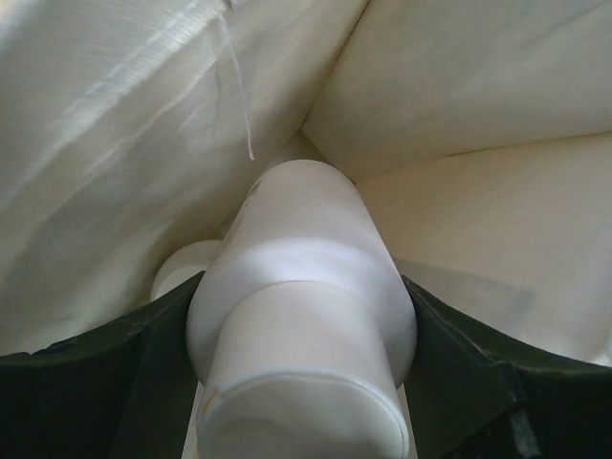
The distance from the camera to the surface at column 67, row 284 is 12.9 centimetres.
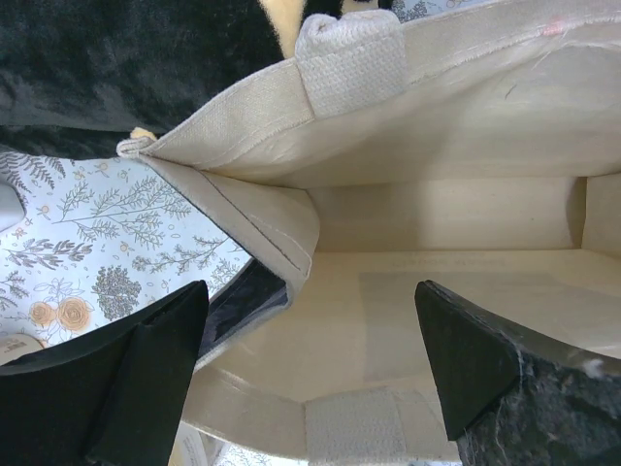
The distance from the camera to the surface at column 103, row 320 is 43.8 centimetres.
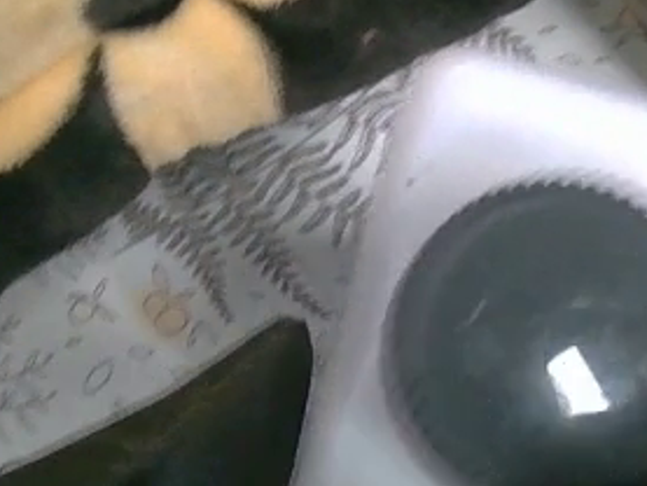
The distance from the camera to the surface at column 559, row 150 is 10.7 centimetres.
